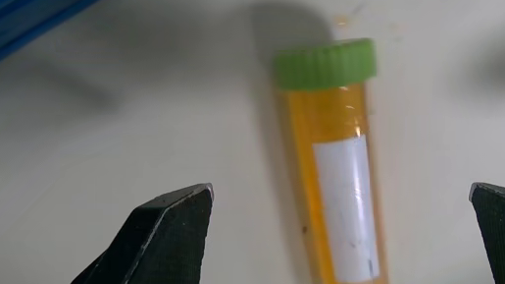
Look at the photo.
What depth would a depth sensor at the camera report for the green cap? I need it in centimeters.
About 12.9 cm

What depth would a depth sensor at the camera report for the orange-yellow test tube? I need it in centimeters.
About 13.0 cm

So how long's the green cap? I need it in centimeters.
About 3.7 cm

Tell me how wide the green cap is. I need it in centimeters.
About 1.4 cm

